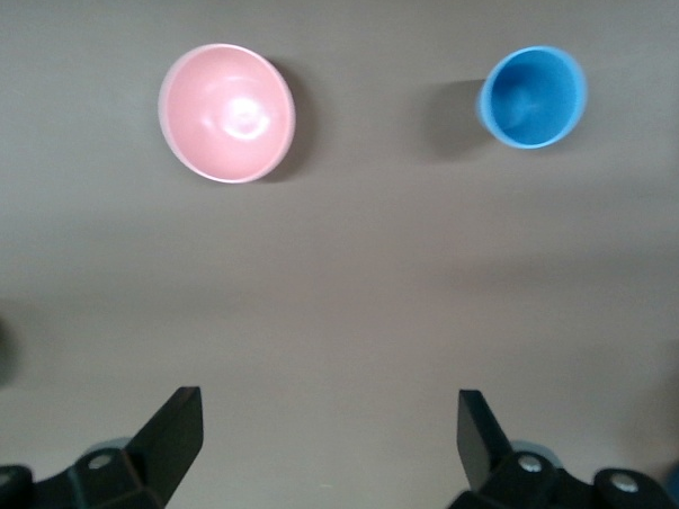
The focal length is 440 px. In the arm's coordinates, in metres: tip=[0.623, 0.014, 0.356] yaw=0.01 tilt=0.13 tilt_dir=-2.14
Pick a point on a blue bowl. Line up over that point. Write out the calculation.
Blue bowl: pixel (532, 98)
Going straight down, the gripper lands at: (372, 223)
Error right in the picture: about 0.170 m
Error up in the picture: about 0.137 m
Picture right, in the arm's axes = (cos(yaw), sin(yaw)) = (cos(0.01), sin(0.01)) = (1.000, 0.010)
Picture up, in the arm's axes = (-sin(yaw), cos(yaw)) = (-0.010, 1.000)
Move = error right * picture right + error up * picture up = 0.170 * (1.000, 0.010) + 0.137 * (-0.010, 1.000) = (0.169, 0.139) m
Goal = tip + move = (0.623, 0.014) + (0.169, 0.139) = (0.792, 0.153) m
Distance to move = sqrt(0.169^2 + 0.139^2) = 0.219 m
Lined up before the move (within 0.02 m)? 0.219 >= 0.02, so no
